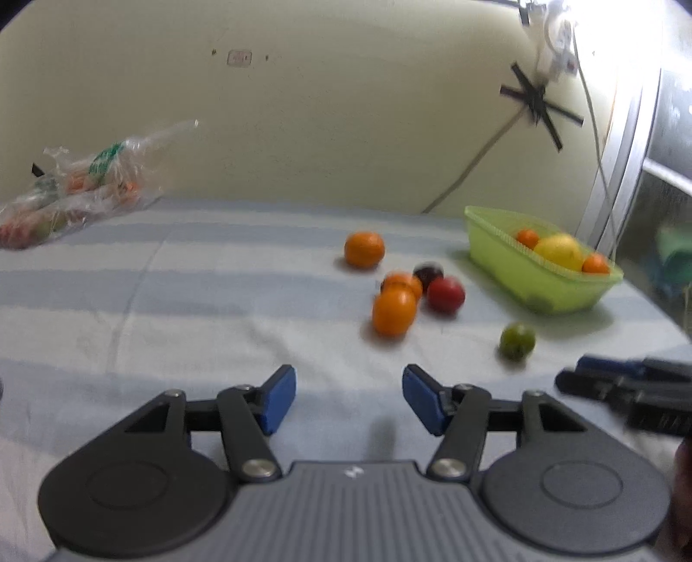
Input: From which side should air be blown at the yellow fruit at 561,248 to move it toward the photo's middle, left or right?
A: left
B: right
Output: B: right
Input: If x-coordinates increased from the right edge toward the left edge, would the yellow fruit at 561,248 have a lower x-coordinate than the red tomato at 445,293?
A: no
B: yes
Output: B: yes
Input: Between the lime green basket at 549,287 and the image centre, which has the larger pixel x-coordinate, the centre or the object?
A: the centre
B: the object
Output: B: the object
